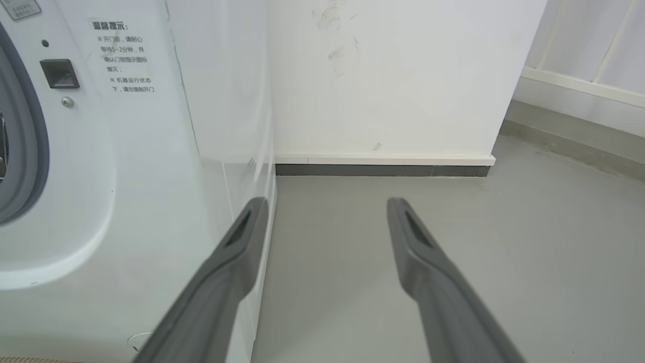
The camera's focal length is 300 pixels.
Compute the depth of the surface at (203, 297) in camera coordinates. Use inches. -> about 2.9 in
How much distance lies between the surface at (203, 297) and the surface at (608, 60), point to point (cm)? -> about 162.1 cm
